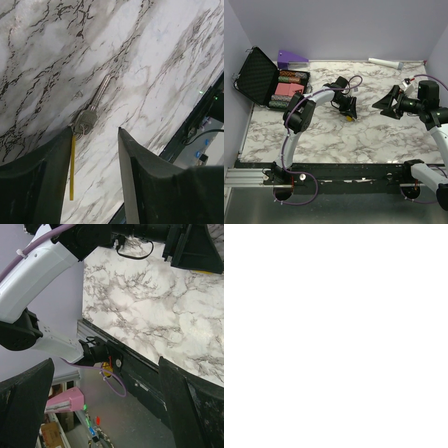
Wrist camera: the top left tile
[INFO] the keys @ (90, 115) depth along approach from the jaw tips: 17 mm
